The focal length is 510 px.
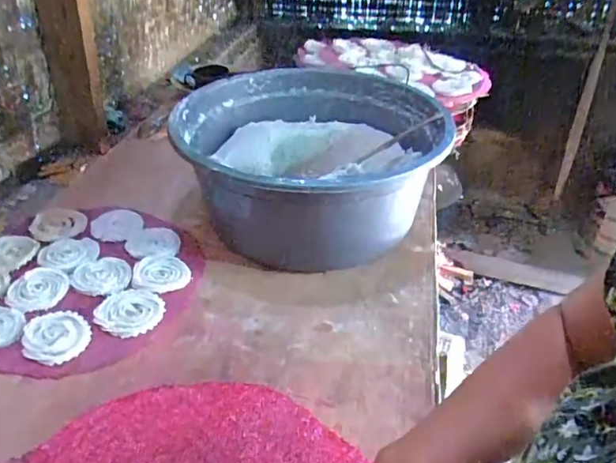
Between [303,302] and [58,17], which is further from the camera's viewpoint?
[58,17]

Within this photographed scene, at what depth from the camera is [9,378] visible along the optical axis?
55.6 cm

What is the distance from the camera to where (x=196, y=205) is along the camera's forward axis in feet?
2.804

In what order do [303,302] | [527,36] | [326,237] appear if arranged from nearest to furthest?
[303,302] < [326,237] < [527,36]

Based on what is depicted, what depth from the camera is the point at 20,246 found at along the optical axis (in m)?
0.739

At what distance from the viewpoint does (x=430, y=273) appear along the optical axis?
741 mm

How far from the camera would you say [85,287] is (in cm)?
67.8

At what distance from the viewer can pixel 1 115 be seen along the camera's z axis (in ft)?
3.209

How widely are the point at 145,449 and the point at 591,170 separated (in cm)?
232.6

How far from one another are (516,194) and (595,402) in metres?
2.350

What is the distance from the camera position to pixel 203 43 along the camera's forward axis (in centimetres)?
188.5

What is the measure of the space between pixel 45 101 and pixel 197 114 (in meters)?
0.485

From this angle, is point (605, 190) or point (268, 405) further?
point (605, 190)

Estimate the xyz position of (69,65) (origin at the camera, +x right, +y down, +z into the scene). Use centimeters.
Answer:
(-52.2, -36.2, 111.1)

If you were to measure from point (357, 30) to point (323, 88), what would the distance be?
1.490 meters

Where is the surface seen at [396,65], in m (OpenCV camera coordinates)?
(0.184, -0.344, 1.053)

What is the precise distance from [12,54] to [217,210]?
0.546 meters

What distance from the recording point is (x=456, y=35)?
2.422 m

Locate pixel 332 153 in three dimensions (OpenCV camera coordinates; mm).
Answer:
(46, -143, 937)

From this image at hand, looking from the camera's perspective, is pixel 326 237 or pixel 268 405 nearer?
pixel 268 405

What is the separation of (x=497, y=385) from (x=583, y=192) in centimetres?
220.5

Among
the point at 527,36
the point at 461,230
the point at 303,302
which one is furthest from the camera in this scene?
the point at 461,230

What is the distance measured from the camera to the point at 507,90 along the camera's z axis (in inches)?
82.92
